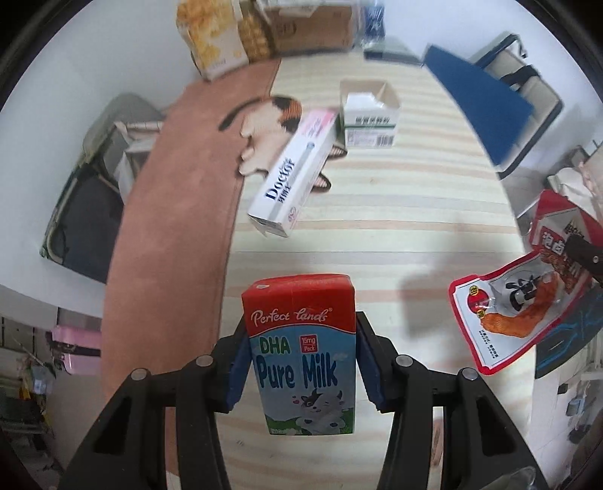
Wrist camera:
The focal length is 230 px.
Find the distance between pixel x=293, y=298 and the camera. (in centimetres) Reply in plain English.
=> From the lens, pixel x=293, y=298 is about 9.5 centimetres away.
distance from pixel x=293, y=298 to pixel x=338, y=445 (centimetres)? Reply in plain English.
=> Straight-line distance, pixel x=293, y=298 to pixel x=338, y=445: 21.9 centimetres.
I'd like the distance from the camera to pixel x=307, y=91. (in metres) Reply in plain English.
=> Pixel x=307, y=91 sits 0.363 metres from the camera.
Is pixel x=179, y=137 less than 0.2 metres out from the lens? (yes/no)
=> No.
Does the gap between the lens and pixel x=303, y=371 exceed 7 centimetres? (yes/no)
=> Yes.
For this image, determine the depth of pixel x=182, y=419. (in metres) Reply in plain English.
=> In camera coordinates, pixel x=182, y=419 has a depth of 0.046 metres.
